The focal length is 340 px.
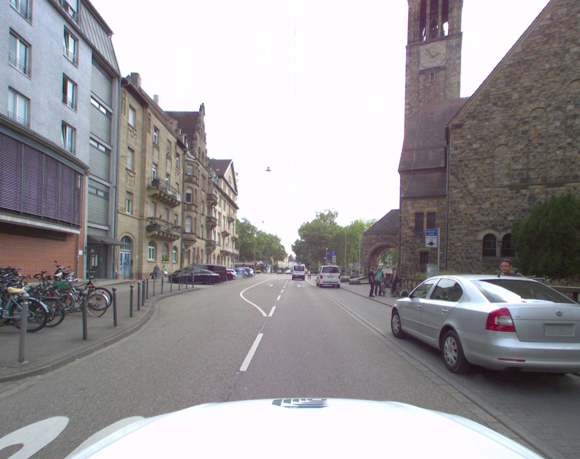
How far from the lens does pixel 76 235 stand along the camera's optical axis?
70.9ft

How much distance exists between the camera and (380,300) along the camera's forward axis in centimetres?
1635

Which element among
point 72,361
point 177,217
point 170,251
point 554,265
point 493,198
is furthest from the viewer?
point 177,217

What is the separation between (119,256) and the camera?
2710 cm

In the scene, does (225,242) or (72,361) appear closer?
(72,361)

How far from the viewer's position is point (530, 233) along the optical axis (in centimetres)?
1941

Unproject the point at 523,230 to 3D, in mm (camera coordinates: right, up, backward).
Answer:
(12572, -87, -18063)

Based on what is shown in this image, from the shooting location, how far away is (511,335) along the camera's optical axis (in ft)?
13.0

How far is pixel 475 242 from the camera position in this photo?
814 inches

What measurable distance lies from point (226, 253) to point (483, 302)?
63738 mm

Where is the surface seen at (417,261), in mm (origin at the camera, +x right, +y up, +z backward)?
(9224, -2362, -24117)

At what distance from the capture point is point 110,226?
2585 cm

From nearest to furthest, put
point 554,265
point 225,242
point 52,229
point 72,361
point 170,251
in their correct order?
point 72,361 → point 554,265 → point 52,229 → point 170,251 → point 225,242

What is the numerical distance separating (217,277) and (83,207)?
40.9ft

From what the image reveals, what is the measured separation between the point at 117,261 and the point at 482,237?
28.2m

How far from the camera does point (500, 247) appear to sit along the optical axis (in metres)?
20.1

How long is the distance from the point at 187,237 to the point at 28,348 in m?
37.7

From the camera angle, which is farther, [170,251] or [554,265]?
[170,251]

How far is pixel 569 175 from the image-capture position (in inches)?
755

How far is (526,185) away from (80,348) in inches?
902

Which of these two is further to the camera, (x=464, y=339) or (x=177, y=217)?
(x=177, y=217)

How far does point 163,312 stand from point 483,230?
18781 millimetres

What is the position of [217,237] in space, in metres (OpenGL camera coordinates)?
(-13.10, -1.66, -61.19)
